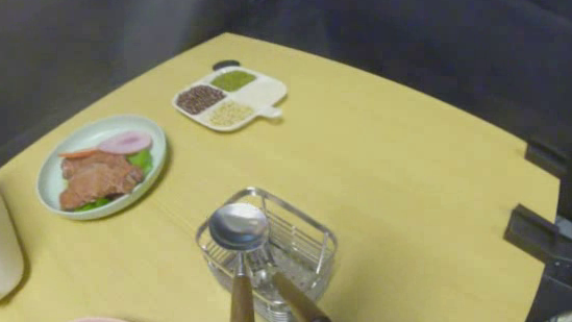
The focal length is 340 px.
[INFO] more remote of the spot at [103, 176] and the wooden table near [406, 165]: wooden table near [406, 165]
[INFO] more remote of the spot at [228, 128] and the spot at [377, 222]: spot at [228, 128]
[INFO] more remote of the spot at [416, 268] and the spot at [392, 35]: spot at [392, 35]
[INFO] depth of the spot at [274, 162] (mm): 463
